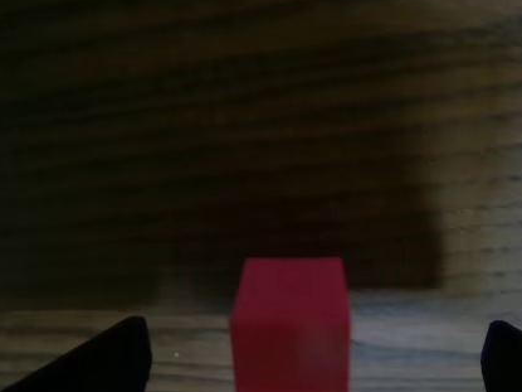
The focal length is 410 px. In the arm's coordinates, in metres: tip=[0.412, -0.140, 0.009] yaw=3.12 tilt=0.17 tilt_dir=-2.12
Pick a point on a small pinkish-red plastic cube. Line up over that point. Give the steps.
Small pinkish-red plastic cube: at (292, 332)
Spot straight below the gripper: (311, 345)
Error right in the image ≈ -0.004 m
Error up in the image ≈ 0.014 m
Image right, in the arm's axes = (cos(yaw), sin(yaw)) = (cos(3.12), sin(3.12)) = (-1.000, 0.022)
Image up, in the arm's axes = (-sin(yaw), cos(yaw)) = (-0.022, -1.000)
Move = error right · image right + error up · image up = -0.004 · (-1.000, 0.022) + 0.014 · (-0.022, -1.000) = (0.004, -0.014) m
Goal = tip + move = (0.412, -0.140) + (0.004, -0.014) = (0.416, -0.154) m
Length of the move = √(0.004² + (-0.014)²) = 0.015 m
Lined up before moving (within 0.02 m)? 0.015 < 0.02, so yes
